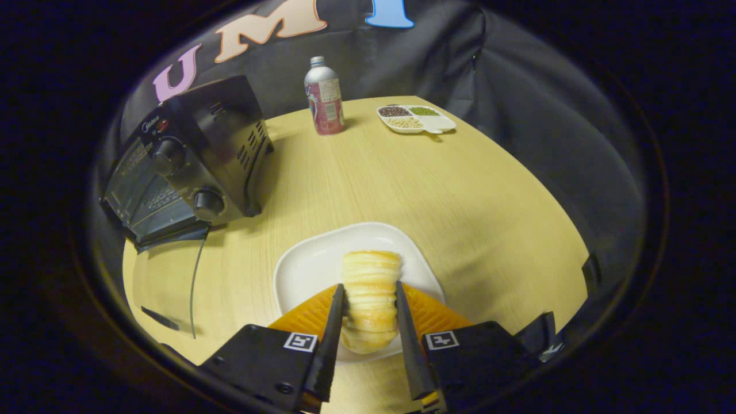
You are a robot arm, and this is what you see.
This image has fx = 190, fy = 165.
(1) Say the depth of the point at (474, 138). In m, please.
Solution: about 0.321 m
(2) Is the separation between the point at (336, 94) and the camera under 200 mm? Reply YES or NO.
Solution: NO
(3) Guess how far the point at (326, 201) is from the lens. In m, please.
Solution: about 0.223 m
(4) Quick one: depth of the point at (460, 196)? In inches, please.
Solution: about 9.0 in
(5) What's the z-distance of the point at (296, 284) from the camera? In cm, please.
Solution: about 15.6 cm
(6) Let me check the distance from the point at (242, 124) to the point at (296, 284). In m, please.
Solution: about 0.238 m
